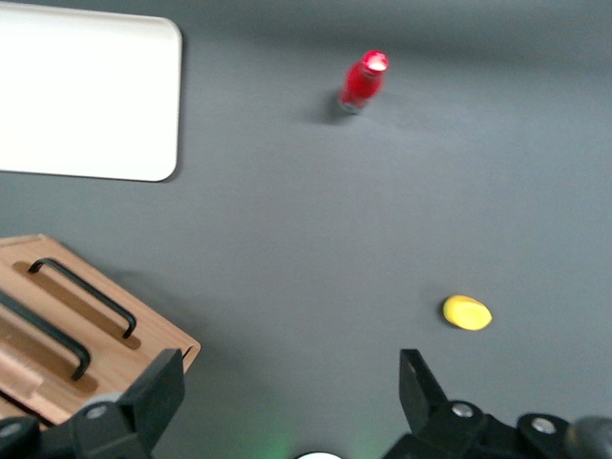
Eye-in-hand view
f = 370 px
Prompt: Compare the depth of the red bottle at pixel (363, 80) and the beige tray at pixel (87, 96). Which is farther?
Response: the beige tray

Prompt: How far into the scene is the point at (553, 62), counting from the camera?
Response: around 648 mm

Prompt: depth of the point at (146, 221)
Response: around 648 mm

